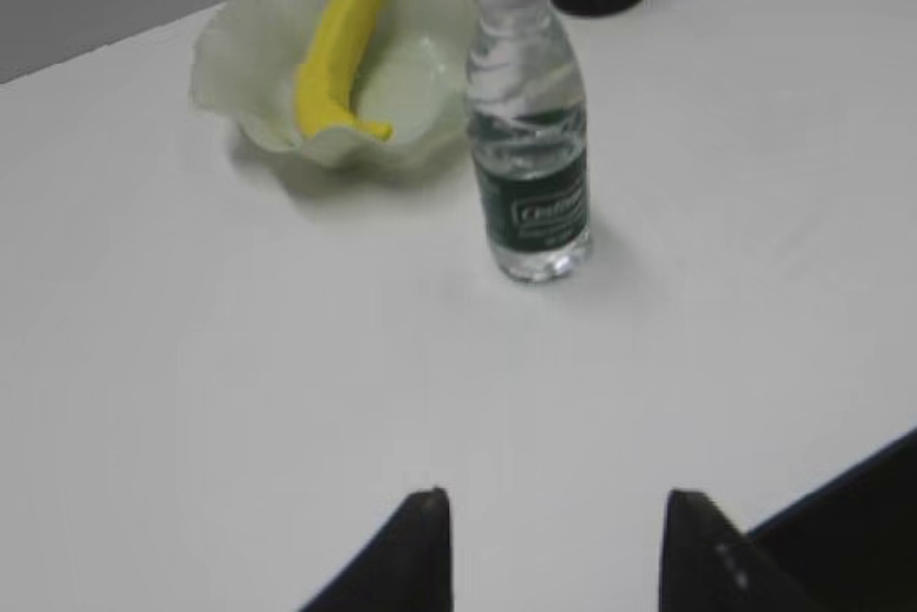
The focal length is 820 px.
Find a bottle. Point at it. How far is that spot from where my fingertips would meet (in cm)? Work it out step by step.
Where the fingertips would meet: pixel (553, 543), depth ≈ 12.0 cm
Bottle: pixel (527, 91), depth ≈ 36.2 cm
Forward = object depth − fingertip depth = 36.2 − 12.0 = 24.2 cm
Right of the fingertips ≈ -0.7 cm
Down from the fingertips ≈ -13.5 cm
Total distance = √(forward² + right² + down²) = √(24.2² + (-0.7)² + (-13.5)²) = 27.7 cm
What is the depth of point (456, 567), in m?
0.36
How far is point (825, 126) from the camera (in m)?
0.50
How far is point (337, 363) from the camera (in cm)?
43.5
